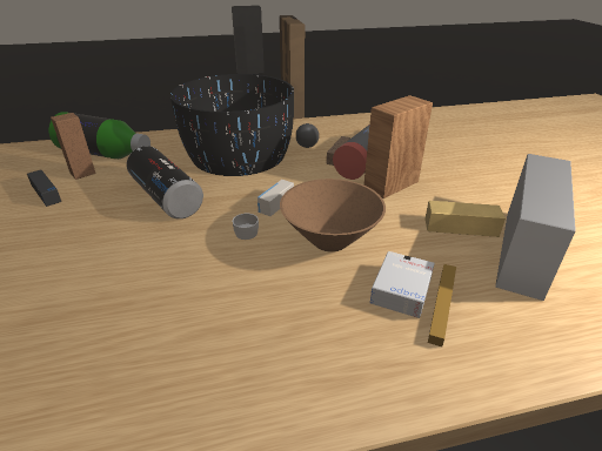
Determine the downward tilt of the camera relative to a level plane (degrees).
35
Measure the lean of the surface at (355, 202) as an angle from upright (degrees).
36
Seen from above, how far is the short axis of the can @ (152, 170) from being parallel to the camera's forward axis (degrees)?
52
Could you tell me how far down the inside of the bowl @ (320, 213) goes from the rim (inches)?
1.9
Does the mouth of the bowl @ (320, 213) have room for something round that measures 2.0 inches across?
Yes
